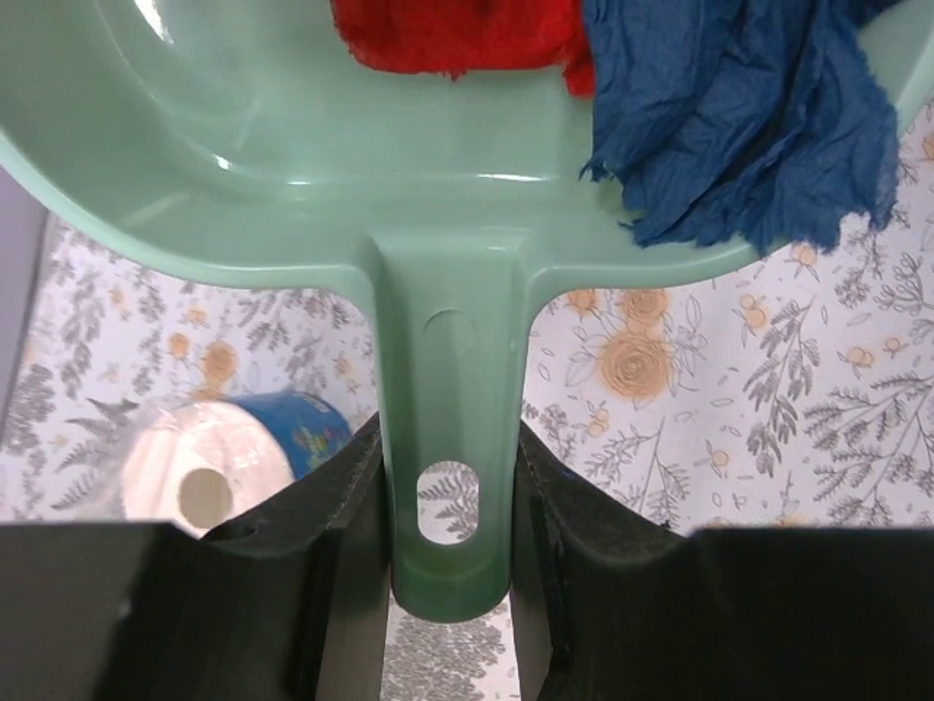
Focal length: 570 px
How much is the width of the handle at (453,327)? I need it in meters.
approximately 0.025 meters
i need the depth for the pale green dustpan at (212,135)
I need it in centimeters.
approximately 11.3 centimeters
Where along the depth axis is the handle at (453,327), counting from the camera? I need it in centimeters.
approximately 10.1 centimeters
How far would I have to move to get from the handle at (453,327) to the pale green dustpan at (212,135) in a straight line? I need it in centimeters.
approximately 6.3 centimeters
